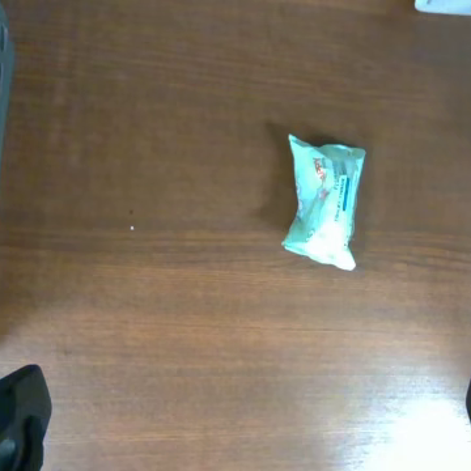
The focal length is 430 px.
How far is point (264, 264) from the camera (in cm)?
43.0
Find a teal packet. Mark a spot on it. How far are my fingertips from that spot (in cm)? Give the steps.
Where the fingertips would meet: pixel (258, 387), depth: about 9.5 cm
Teal packet: pixel (329, 164), depth: about 40.1 cm
Ahead = object depth - fingertip depth = 40.1 - 9.5 = 30.6 cm
Right of the fingertips: about 6.3 cm
Down from the fingertips: about -10.2 cm
Total distance = sqrt(ahead^2 + right^2 + down^2) = sqrt(30.6^2 + 6.3^2 + (-10.2)^2) = 32.9 cm
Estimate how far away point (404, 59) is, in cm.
46.0
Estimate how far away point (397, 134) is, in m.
0.456
